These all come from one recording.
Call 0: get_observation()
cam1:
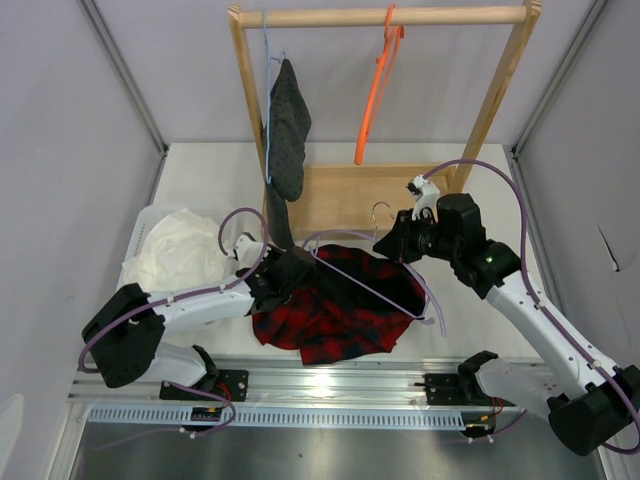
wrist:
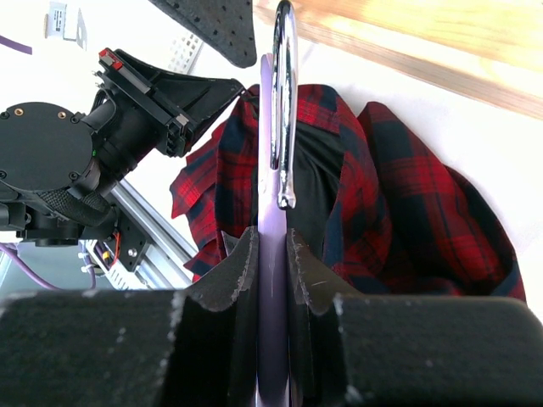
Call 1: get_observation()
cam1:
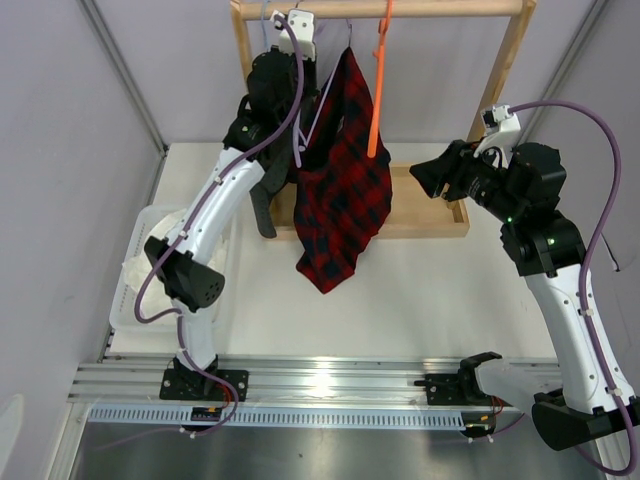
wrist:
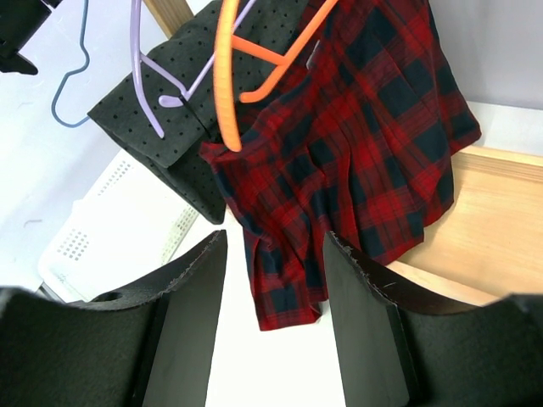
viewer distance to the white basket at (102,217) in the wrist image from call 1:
0.78 metres
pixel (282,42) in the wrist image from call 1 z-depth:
0.47 metres
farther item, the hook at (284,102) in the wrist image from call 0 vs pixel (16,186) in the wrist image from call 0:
Pixel (16,186) in the wrist image from call 0
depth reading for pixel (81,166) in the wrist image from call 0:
0.22 metres
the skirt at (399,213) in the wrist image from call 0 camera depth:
0.31 metres
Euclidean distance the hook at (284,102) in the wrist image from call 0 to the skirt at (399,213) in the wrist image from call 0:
0.22 metres
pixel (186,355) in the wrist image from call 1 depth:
0.09 metres
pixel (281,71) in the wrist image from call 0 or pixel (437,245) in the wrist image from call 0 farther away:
Pixel (437,245) in the wrist image from call 0
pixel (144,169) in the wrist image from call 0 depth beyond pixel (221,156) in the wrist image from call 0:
0.18 metres
